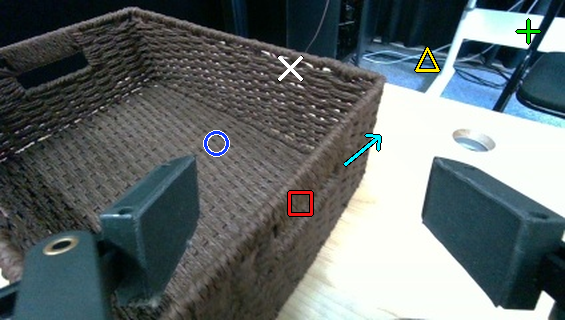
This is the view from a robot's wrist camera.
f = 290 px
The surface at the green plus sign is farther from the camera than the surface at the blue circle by 102.5 cm.
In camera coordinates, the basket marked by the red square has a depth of 17.0 cm.
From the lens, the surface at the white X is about 30.0 cm away.
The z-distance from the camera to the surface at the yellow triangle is 191.3 cm.
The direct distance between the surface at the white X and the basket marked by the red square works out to 17.7 cm.
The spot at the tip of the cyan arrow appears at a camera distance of 37.9 cm.
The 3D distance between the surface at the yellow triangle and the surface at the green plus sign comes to 56.9 cm.
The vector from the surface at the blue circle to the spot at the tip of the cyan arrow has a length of 21.1 cm.
